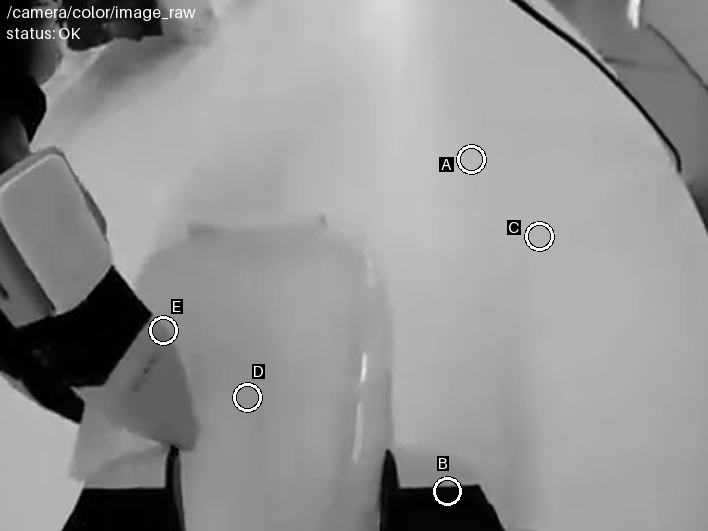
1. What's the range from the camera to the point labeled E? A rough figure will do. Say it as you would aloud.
nine centimetres
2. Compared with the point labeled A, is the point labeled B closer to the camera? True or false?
true
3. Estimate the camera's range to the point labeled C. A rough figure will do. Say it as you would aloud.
twenty-two centimetres
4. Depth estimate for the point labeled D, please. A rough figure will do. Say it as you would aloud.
nineteen centimetres
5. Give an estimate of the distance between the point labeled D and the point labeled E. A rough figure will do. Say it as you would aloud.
twelve centimetres
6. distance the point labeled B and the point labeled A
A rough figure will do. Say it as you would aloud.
twenty-three centimetres
